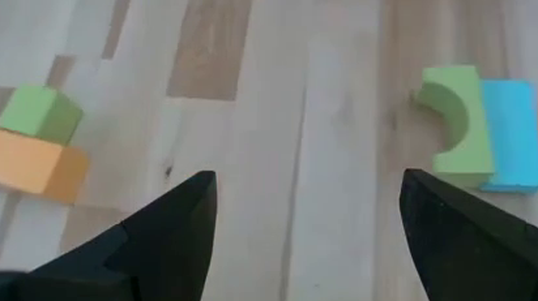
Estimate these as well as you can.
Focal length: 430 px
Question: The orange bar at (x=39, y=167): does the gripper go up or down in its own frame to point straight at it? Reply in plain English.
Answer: In gripper coordinates, the vertical direction toward the orange bar at (x=39, y=167) is down.

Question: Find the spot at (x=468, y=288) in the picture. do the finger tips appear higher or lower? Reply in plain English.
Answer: The finger tips are higher in the picture.

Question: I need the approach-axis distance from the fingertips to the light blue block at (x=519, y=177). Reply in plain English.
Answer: The forward offset of the light blue block at (x=519, y=177) from the gripper's fingertips along the gripper's axis is 9.6 cm.

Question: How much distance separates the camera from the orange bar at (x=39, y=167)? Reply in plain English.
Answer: The orange bar at (x=39, y=167) has a depth from the camera of 23.3 cm.

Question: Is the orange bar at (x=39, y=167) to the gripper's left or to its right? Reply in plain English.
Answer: The lateral correction needed for the orange bar at (x=39, y=167) is to the left.

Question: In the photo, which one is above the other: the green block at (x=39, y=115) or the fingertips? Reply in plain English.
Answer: In the photo, the green block at (x=39, y=115) is above the fingertips.

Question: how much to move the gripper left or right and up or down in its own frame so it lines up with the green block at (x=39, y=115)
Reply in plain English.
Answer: The in-plane displacement from the gripper axis to the green block at (x=39, y=115) amounts to 14.4 cm to the left and 3.0 cm down.

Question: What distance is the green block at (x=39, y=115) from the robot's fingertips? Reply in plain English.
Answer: The gap between the jaw tips and the green block at (x=39, y=115) is about 20.0 cm.

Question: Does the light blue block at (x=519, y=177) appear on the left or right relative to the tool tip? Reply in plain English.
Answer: The side of the gripper that the light blue block at (x=519, y=177) is on is the right.

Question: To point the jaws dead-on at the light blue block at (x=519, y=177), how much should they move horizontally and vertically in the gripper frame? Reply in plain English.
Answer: The sideways and vertical offset from the gripper's axis to the light blue block at (x=519, y=177) is 11.6 cm to the right and 4.9 cm down.

